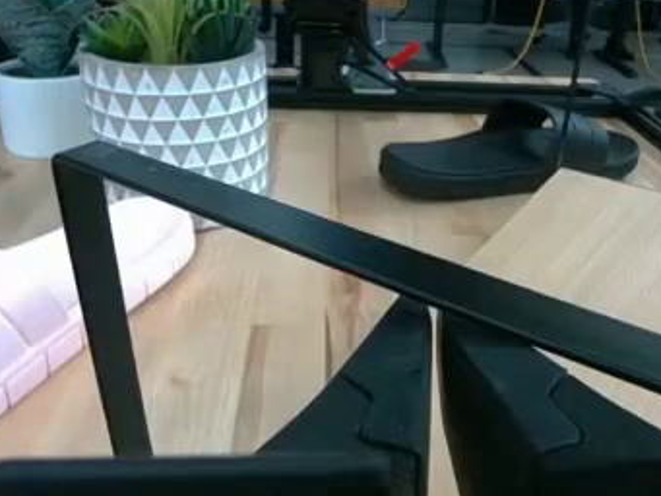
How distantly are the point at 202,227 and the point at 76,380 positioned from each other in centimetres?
16.8

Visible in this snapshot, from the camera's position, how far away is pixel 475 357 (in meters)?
0.08

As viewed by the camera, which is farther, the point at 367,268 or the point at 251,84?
the point at 251,84

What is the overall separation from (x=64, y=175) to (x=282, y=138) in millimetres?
528

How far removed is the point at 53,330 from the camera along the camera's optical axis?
0.34 m

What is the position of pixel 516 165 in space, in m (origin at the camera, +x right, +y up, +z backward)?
(0.165, 0.073, -0.545)

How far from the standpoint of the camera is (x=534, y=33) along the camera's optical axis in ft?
15.62

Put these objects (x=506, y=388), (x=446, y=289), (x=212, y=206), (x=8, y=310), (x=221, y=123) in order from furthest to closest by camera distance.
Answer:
(x=221, y=123) > (x=8, y=310) > (x=212, y=206) > (x=446, y=289) > (x=506, y=388)

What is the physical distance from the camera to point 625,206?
43.3 cm

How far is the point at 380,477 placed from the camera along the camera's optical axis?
36mm

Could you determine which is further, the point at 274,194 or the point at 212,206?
the point at 274,194

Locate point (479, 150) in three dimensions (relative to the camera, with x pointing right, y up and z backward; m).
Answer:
(0.138, 0.091, -0.570)

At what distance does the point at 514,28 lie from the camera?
507.4 cm

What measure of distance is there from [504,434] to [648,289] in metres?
0.32

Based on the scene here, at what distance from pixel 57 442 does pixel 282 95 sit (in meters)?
0.51

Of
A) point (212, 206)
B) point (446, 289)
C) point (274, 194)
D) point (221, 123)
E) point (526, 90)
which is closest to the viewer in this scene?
point (446, 289)

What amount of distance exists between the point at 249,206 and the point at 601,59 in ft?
17.94

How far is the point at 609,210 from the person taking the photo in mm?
426

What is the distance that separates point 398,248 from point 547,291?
25.7 centimetres

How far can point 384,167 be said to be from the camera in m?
0.55

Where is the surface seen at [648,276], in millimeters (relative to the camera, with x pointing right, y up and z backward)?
(185, -16, -354)

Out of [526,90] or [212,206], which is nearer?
[212,206]

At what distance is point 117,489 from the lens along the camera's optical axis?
0.04 m
